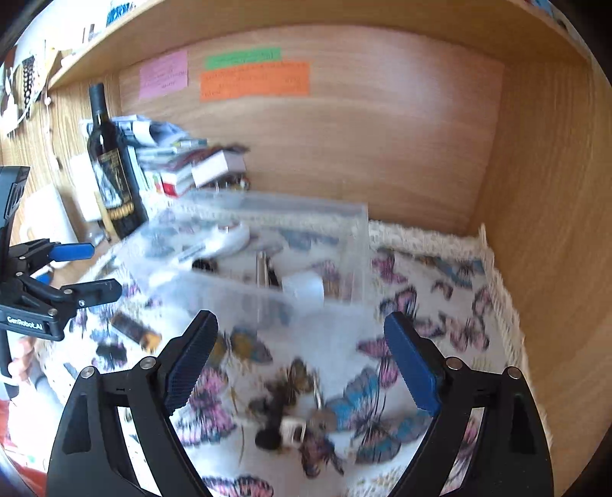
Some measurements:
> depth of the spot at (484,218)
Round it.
About 12 inches
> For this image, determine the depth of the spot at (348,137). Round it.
About 13 inches
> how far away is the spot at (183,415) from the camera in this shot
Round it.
About 6 inches
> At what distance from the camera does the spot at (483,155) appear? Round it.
About 11 inches
